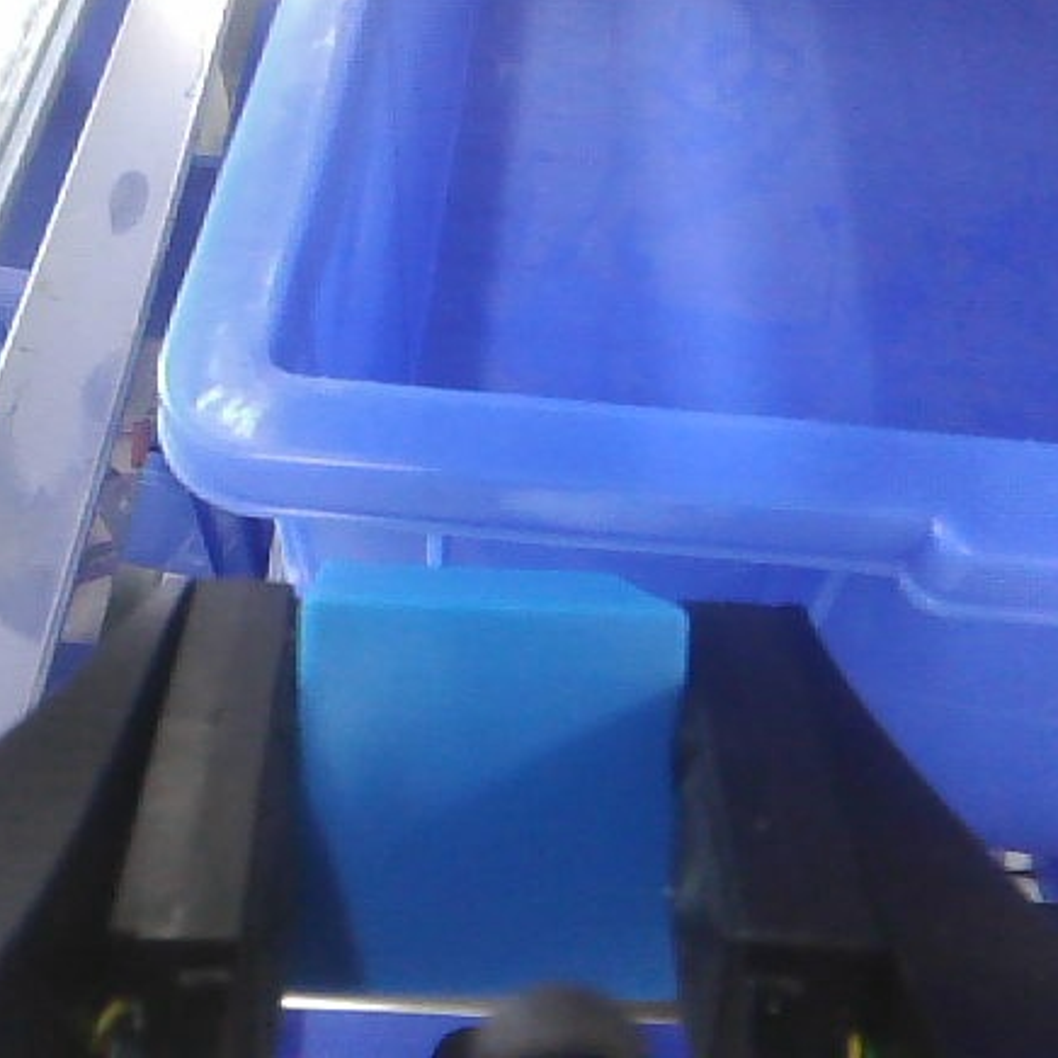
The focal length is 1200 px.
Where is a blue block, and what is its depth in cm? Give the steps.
Position in the image: (488, 712)
Edges: (481, 993), (496, 571)
Apparent size = √((496 − 481)² + (993 − 571)²) = 422 px
True size ≈ 3.6 cm
Depth = focal length × true size ÷ apparent size = 1200 × 3.6 ÷ 422 = 10.2 cm
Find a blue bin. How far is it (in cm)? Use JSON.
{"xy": [763, 246], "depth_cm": 44.6}
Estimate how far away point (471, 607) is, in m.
0.10
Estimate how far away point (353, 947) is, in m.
0.10
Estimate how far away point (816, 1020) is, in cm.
7.4
